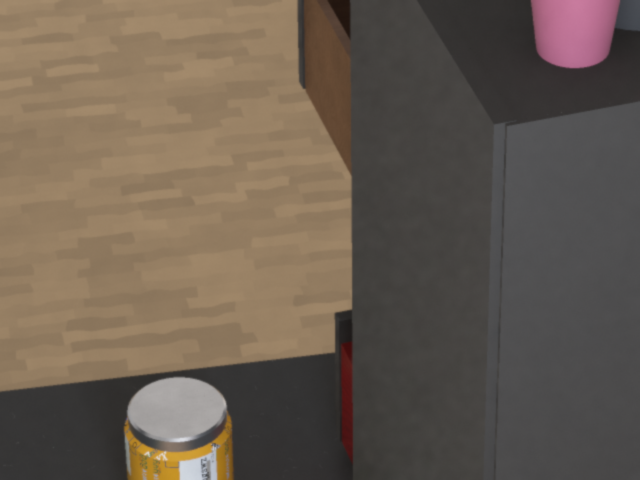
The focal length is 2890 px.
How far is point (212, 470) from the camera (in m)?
2.384
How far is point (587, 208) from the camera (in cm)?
188.5
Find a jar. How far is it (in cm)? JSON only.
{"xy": [178, 432], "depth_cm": 236.1}
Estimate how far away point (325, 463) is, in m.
2.524
